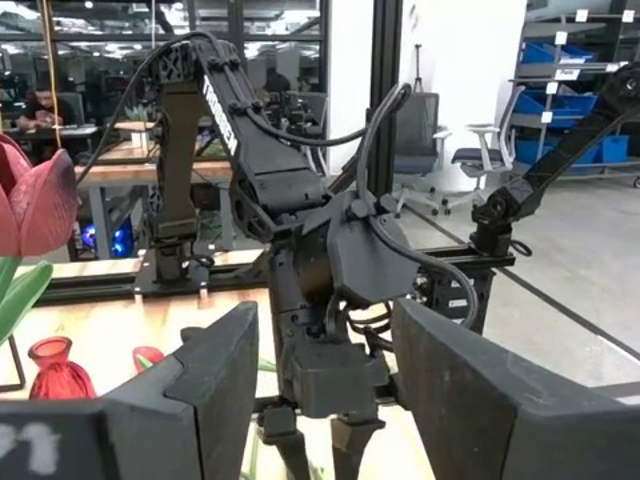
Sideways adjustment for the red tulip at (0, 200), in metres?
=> 0.122 metres to the left
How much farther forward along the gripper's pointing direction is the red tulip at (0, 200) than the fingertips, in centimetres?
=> ~6.4 centimetres
